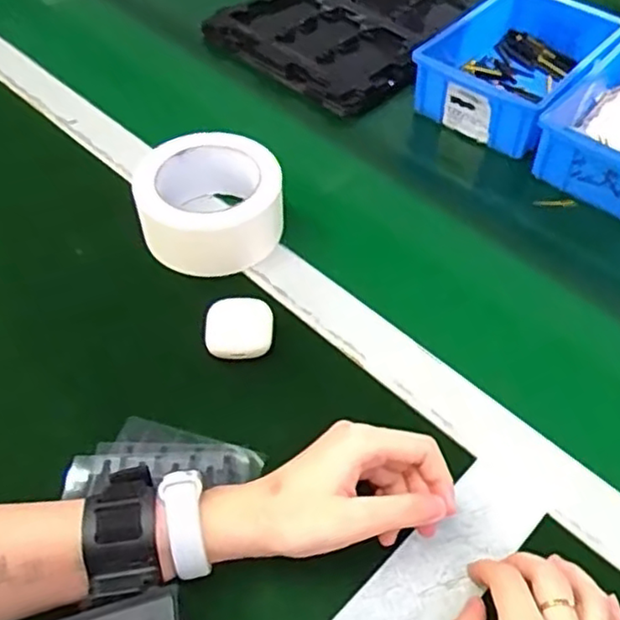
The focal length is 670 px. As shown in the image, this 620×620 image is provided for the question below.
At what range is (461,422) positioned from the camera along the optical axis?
44.3cm

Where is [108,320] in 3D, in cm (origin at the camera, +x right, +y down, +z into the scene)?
(-14.9, 0.8, 51.1)

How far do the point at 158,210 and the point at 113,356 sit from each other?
11.1cm

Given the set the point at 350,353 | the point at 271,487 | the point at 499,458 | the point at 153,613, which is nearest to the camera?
the point at 153,613

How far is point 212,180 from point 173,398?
19.3 cm

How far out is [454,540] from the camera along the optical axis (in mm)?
395

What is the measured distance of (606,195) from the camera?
56.3 cm

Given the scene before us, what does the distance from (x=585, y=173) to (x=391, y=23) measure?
289mm

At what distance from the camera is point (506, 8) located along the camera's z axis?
68.8 cm

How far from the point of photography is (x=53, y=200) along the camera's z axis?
573mm

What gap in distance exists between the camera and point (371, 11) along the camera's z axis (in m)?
0.751

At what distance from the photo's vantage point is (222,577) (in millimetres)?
373

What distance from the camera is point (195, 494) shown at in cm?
35.7

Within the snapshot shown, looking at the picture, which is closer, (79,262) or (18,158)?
(79,262)

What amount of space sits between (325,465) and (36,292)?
0.928ft

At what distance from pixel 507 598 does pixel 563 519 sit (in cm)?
9.1

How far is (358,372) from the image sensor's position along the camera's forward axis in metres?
0.471

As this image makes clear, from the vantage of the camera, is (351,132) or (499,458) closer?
(499,458)

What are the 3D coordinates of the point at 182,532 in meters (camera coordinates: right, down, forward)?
(-0.066, 0.115, 0.356)

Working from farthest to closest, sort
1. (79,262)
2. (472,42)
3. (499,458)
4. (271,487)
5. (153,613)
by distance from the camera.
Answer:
(472,42) → (79,262) → (499,458) → (271,487) → (153,613)

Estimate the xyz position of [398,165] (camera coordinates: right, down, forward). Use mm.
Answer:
(99, -161, 745)

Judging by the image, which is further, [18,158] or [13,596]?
[18,158]

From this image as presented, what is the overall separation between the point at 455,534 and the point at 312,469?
102mm
